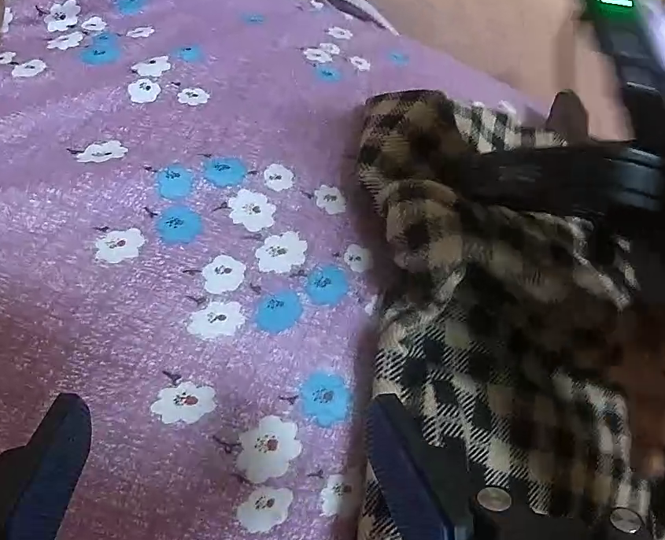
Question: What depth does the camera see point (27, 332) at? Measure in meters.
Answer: 0.16 meters from the camera.

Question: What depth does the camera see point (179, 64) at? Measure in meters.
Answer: 0.28 meters from the camera.

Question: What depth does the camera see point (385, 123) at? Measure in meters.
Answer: 0.26 meters from the camera.

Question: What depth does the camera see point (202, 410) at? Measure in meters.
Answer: 0.17 meters from the camera.

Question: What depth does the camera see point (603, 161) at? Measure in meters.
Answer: 0.14 meters from the camera.

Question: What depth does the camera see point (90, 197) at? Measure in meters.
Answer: 0.20 meters from the camera.

